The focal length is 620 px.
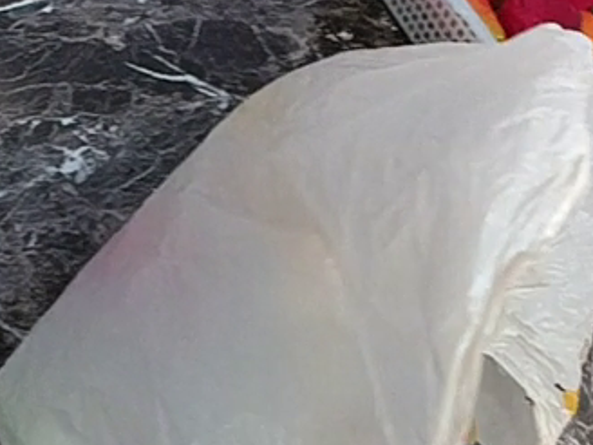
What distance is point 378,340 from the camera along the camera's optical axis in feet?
0.563

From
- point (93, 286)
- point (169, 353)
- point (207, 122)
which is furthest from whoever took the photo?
point (207, 122)

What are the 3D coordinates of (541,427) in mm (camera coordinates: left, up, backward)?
(-131, -107, -299)

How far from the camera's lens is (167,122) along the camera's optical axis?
427mm

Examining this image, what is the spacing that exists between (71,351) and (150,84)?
0.247 metres

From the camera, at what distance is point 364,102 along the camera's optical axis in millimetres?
212

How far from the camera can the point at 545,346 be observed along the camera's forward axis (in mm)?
286

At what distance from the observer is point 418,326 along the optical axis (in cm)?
16.1

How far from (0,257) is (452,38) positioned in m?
0.371

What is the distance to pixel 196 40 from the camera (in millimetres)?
470

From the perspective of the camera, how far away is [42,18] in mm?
435

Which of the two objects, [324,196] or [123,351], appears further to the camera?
[123,351]

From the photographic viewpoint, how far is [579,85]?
169mm

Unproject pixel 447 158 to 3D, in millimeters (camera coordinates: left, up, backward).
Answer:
(-42, 18, -168)

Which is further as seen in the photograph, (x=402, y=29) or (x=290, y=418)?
(x=402, y=29)

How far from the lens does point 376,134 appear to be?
0.195m

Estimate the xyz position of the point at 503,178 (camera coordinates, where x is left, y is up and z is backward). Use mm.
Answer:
(-55, 12, -158)

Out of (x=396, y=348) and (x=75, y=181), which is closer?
(x=396, y=348)

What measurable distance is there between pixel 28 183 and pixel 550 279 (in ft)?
1.032

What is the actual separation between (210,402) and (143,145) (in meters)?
0.255

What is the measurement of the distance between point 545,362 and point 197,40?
0.345m

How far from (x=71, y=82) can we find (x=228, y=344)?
0.290m

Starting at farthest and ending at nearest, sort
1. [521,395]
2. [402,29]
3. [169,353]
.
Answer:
[402,29]
[521,395]
[169,353]
